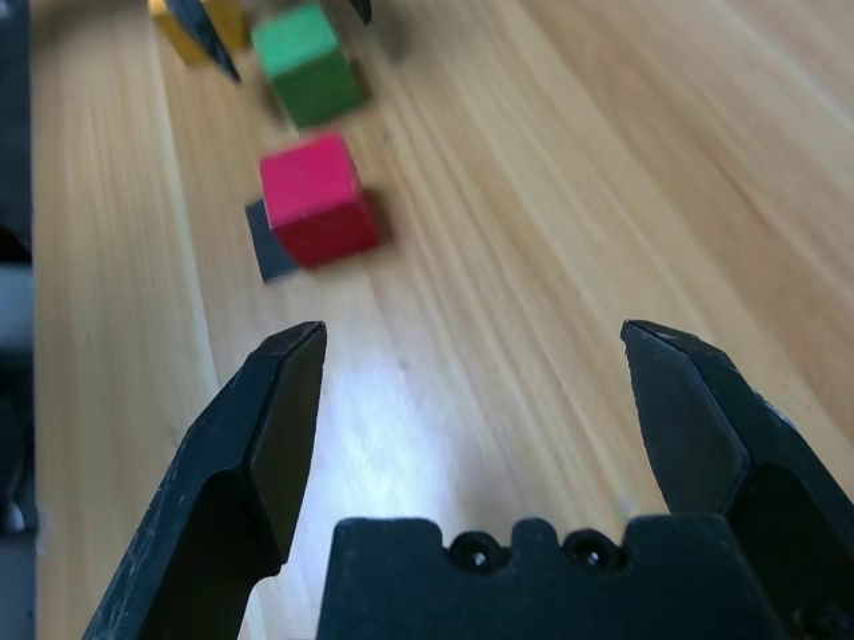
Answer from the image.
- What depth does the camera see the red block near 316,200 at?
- 211 mm
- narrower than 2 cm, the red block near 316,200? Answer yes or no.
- No
